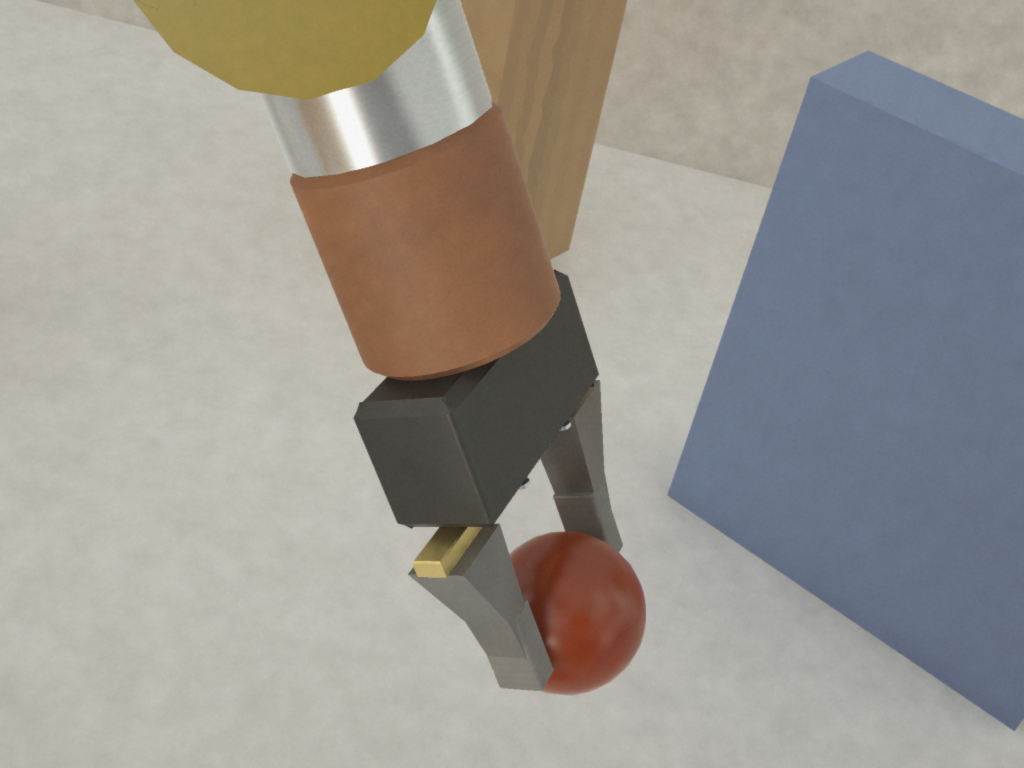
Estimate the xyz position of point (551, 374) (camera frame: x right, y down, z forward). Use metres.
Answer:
(0.013, -0.003, 0.392)

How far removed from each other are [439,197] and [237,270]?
2.555 m

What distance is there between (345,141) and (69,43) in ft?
11.711

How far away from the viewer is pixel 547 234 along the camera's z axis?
298.0cm

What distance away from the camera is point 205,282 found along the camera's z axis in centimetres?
274.6

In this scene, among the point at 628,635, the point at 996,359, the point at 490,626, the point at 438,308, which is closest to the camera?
the point at 438,308

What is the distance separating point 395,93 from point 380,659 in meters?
1.785

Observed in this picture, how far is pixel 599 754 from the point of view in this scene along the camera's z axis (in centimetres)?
194.2

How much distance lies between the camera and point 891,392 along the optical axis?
6.606 ft

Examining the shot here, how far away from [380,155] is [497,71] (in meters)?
2.242

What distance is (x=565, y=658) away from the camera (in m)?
0.402

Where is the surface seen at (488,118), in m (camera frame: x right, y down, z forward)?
(-0.007, -0.074, 0.341)

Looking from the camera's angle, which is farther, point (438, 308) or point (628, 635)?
point (628, 635)

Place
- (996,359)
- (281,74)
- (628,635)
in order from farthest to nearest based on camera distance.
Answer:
(996,359)
(628,635)
(281,74)

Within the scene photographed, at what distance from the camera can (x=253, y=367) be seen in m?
2.543

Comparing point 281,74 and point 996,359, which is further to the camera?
point 996,359

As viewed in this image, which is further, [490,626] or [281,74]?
[490,626]

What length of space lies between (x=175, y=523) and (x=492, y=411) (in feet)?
6.303

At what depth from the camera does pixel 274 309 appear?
271.1 centimetres

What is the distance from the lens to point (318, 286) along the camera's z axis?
9.211 feet

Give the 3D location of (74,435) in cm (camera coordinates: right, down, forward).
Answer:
(-82.6, 9.7, 229.9)

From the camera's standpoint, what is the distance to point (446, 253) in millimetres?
337

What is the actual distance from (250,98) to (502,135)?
10.800 ft
